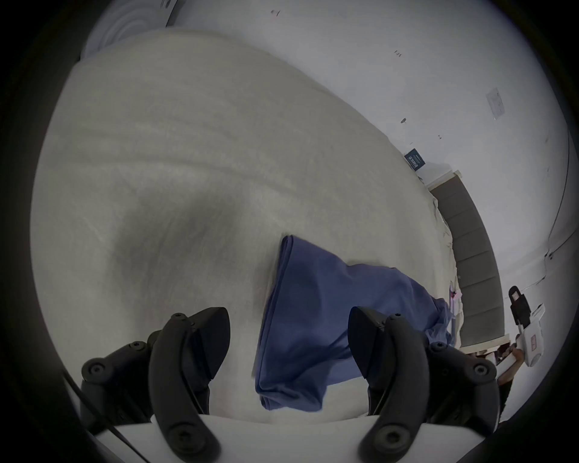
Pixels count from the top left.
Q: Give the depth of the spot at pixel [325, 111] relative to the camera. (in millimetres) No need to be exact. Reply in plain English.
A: 394 mm.
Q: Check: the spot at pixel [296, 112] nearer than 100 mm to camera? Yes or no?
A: no
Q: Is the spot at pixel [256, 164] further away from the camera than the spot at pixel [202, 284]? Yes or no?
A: yes
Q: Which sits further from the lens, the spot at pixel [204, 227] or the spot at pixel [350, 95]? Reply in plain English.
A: The spot at pixel [350, 95] is the farther one.
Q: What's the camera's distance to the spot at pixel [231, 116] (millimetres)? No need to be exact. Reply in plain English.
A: Roughly 196 mm.
